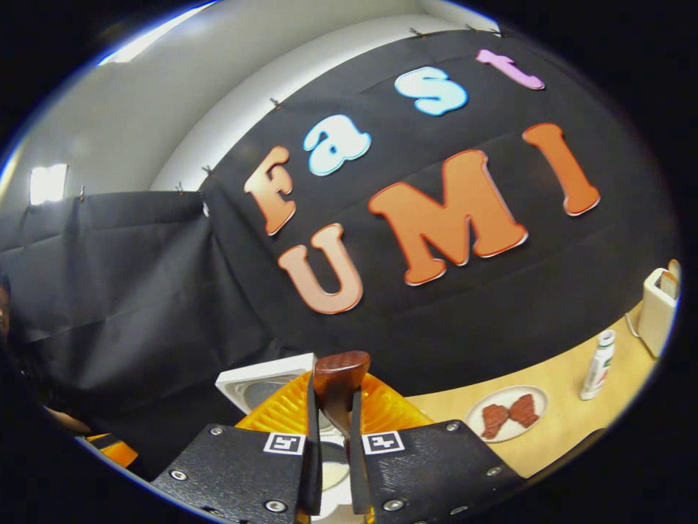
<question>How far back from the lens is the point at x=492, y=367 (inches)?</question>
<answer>22.4in</answer>
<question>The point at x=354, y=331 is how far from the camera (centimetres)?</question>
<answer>78.9cm</answer>
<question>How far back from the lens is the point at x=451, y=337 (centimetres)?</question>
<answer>62.6cm</answer>
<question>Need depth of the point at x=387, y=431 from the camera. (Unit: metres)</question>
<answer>0.074m</answer>
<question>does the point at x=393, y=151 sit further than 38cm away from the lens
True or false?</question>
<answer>True</answer>
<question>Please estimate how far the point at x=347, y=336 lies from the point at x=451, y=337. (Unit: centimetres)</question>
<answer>37.2cm</answer>
